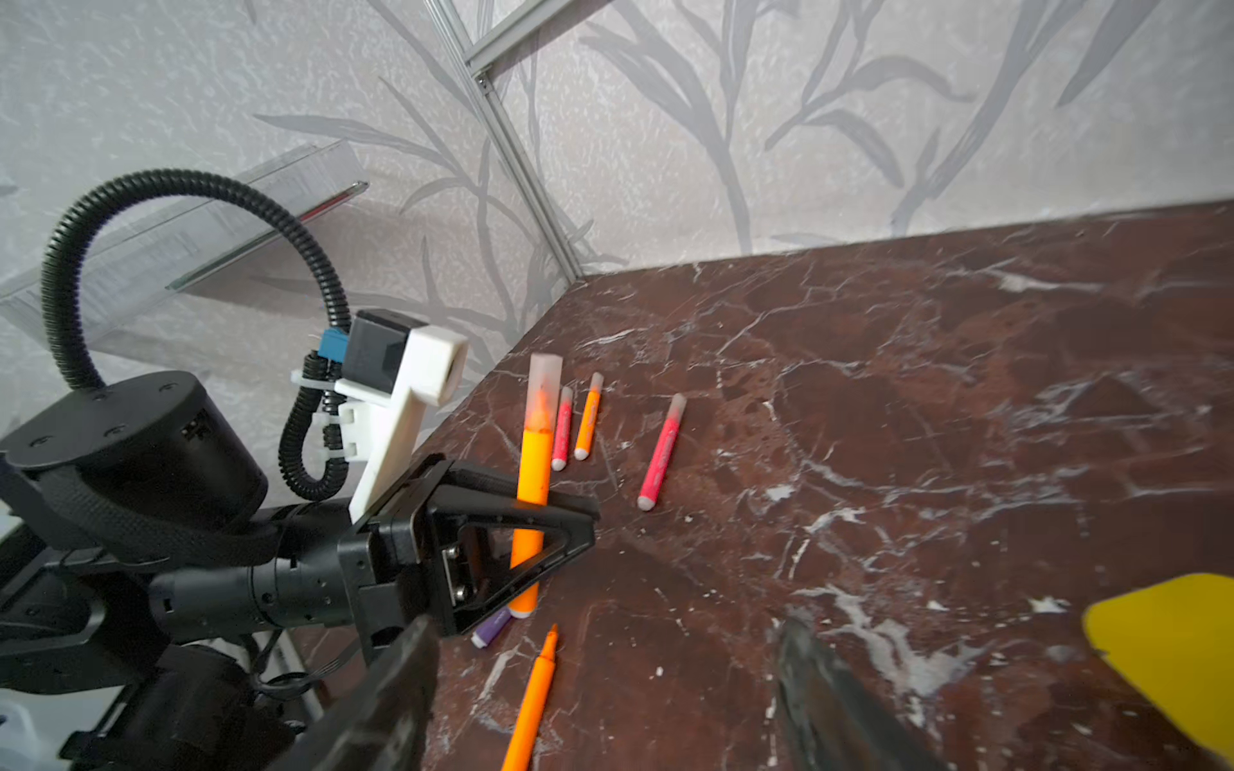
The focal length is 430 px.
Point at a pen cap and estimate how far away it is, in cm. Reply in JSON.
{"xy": [546, 365], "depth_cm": 22.1}
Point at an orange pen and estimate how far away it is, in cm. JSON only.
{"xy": [542, 673], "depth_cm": 32.5}
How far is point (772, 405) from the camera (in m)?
0.424
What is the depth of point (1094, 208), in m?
0.439
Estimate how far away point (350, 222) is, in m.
0.654
